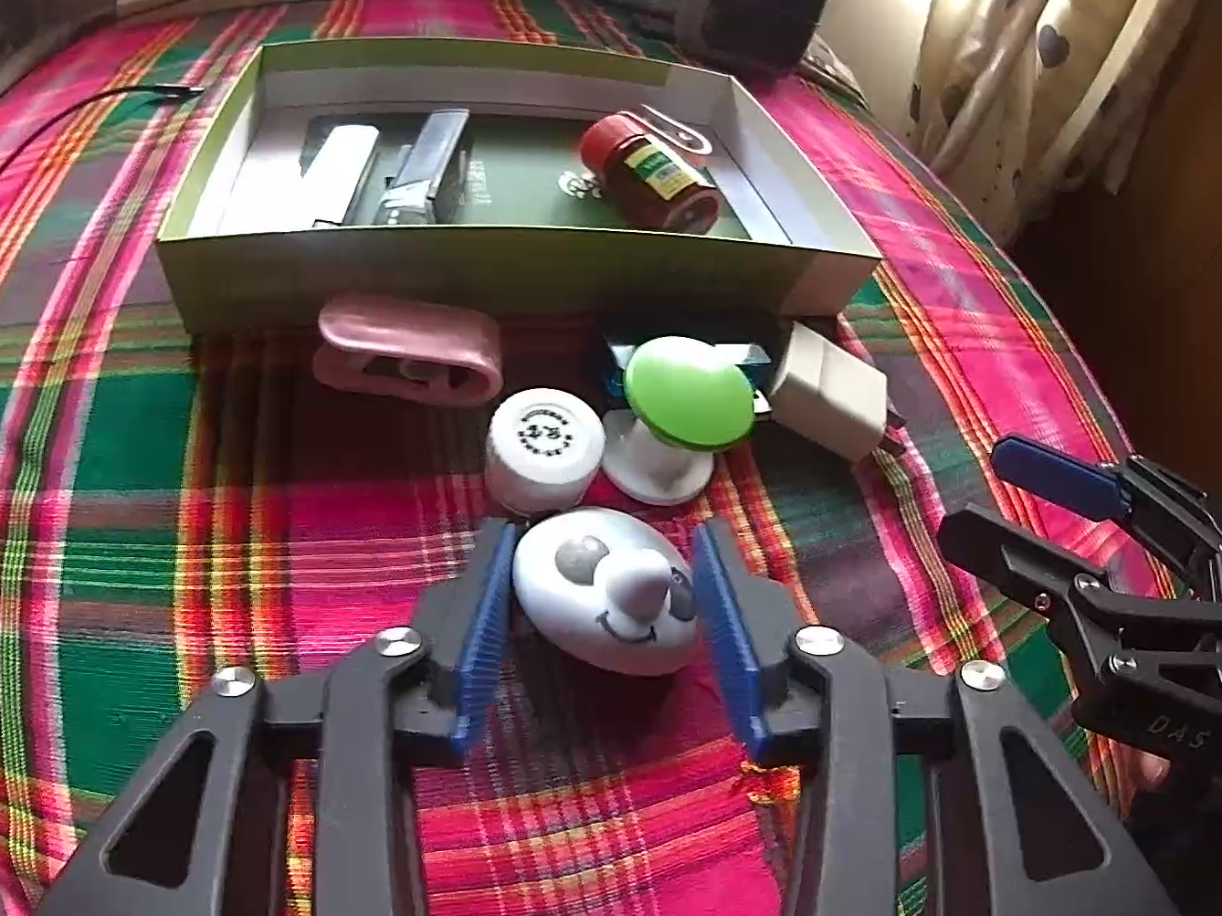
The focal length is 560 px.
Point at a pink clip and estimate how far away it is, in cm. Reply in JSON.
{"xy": [411, 348], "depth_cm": 12.7}
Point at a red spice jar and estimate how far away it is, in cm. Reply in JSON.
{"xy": [654, 175], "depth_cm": 19.0}
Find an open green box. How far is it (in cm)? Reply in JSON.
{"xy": [511, 280], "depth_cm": 15.4}
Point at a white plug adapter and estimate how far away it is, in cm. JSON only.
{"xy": [831, 398], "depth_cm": 16.0}
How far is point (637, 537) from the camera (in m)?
0.123
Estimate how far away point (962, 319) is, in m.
0.260
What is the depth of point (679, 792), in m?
0.101
